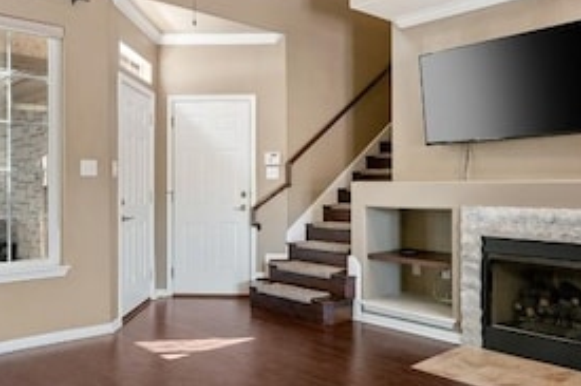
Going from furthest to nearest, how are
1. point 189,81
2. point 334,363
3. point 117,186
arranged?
point 189,81, point 117,186, point 334,363

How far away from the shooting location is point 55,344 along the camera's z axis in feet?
13.8

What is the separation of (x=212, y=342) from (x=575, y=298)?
257 centimetres

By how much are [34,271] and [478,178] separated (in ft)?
11.5

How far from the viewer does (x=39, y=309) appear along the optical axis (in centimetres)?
417

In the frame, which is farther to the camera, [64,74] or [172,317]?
[172,317]

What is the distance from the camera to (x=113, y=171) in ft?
15.0

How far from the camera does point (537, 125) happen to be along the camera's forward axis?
167 inches

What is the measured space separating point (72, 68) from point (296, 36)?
8.31 feet

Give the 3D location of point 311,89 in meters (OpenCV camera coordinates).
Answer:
(0.22, -1.12, 6.18)

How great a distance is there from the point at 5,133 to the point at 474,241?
348cm

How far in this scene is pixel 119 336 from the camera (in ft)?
14.7

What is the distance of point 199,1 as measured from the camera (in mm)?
5129

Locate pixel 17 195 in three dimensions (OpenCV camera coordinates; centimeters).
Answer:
(-201, 1, 419)

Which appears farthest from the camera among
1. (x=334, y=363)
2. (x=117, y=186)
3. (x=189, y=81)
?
(x=189, y=81)

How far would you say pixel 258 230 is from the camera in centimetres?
605

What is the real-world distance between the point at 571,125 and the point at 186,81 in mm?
3732

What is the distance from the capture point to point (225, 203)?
20.0 ft

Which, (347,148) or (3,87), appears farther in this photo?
(347,148)

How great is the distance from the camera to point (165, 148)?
19.8 feet

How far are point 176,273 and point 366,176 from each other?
93.4 inches

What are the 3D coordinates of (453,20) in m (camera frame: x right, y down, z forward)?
(1.36, -1.46, 4.83)
